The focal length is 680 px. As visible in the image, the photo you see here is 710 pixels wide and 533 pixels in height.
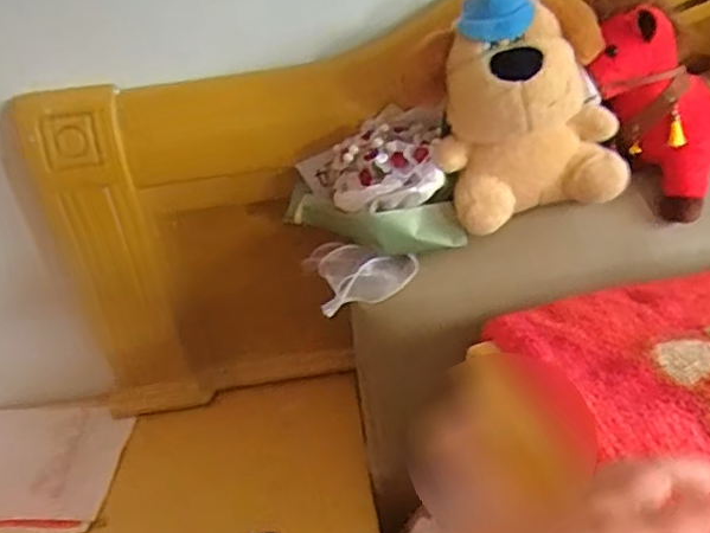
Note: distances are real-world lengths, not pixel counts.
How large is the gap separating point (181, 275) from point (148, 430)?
21.2 cm

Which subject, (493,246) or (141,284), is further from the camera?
(141,284)

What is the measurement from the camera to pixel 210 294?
887 millimetres

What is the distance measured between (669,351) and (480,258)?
8.39 inches

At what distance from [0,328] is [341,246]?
56.5 centimetres

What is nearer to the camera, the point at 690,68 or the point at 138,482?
the point at 690,68

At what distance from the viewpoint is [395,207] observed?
26.09 inches

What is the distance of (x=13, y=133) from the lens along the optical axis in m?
0.73

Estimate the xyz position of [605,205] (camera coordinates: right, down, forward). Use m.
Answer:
(0.253, -0.062, 0.688)

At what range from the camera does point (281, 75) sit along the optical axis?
2.325ft

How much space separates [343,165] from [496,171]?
0.15 meters

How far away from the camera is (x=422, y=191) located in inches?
25.80

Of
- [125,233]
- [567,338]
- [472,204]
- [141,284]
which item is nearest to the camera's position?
[567,338]

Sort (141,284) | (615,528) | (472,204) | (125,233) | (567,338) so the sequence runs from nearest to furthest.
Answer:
(615,528), (567,338), (472,204), (125,233), (141,284)

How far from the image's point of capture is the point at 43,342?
964 mm

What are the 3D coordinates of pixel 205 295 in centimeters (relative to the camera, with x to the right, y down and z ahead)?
(-19.5, 3.8, 88.9)

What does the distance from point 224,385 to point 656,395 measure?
24.42 inches

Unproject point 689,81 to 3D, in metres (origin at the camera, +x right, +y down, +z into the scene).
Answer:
(0.332, -0.184, 0.672)

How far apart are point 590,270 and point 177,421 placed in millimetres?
563

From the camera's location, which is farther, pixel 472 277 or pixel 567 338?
pixel 472 277

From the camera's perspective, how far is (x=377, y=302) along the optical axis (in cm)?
69.9

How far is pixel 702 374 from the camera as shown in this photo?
19.71 inches

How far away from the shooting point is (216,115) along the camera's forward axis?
71.6 centimetres
